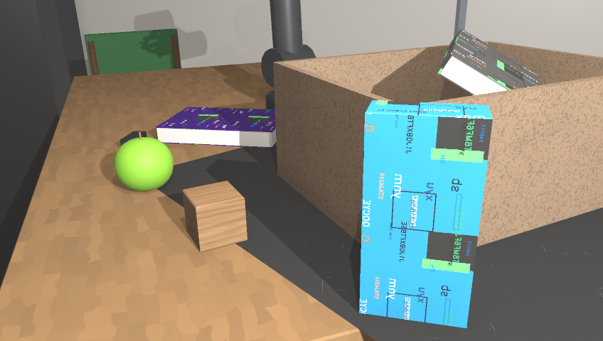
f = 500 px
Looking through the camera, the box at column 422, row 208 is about 39.9 centimeters away.
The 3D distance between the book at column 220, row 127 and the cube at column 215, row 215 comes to 37.8 centimeters.
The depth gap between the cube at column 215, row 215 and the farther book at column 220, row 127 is 35.3 centimeters.
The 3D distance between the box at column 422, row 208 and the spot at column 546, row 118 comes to 23.2 centimeters.
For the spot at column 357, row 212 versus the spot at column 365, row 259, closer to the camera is the spot at column 365, row 259.
